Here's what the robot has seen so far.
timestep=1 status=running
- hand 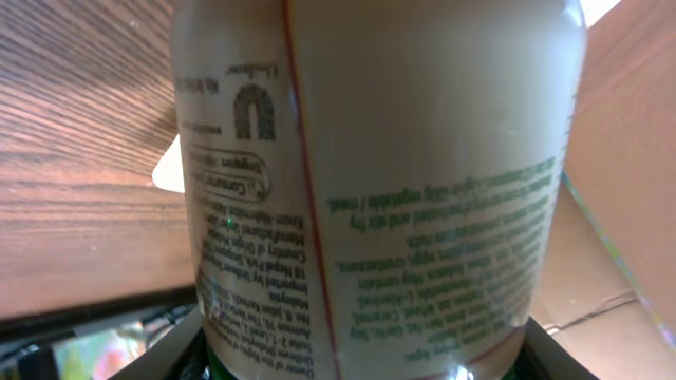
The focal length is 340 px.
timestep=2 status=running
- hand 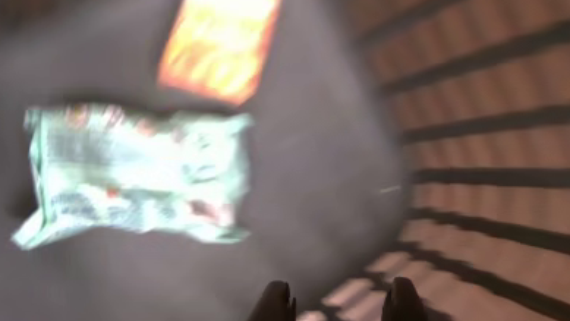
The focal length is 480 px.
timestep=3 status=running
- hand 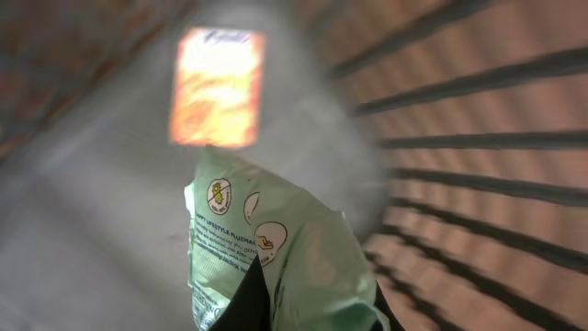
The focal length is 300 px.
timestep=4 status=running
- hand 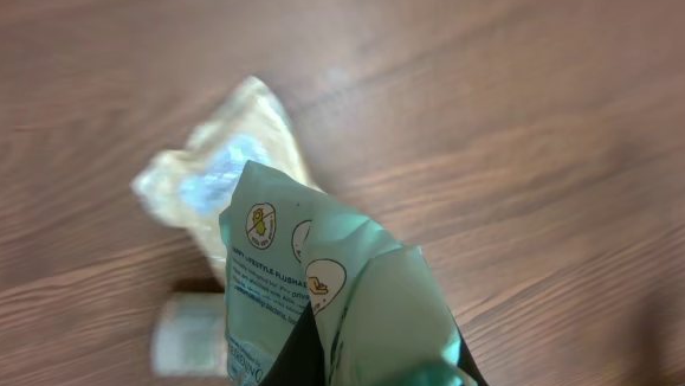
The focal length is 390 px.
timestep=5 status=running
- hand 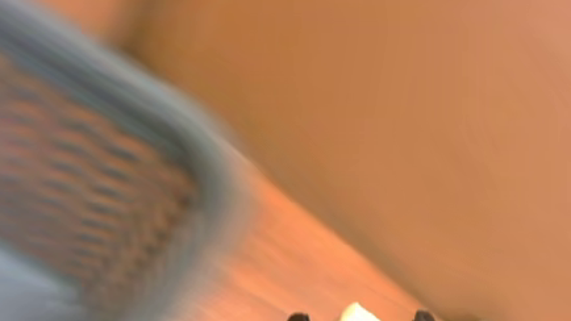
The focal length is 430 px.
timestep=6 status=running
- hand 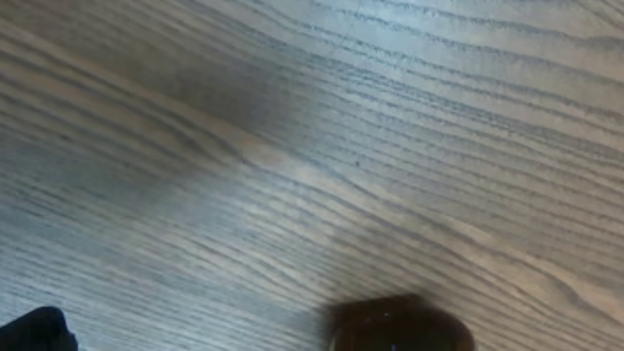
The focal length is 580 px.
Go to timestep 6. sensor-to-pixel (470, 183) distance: 279 mm
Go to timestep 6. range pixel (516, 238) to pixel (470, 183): 43 mm
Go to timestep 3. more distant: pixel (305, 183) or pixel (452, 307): pixel (305, 183)
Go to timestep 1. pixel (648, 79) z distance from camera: 523 mm
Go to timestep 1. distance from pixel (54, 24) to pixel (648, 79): 712 mm
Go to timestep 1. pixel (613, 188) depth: 701 mm
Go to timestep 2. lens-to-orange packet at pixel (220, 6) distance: 293 mm
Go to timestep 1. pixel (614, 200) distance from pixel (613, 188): 30 mm
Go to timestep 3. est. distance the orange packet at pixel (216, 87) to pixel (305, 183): 104 mm
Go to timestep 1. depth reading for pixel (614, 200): 714 mm
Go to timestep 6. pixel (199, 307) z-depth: 275 mm
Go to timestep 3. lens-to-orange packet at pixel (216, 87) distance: 207 mm
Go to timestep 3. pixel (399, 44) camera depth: 156 mm
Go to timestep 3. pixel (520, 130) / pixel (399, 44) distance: 71 mm
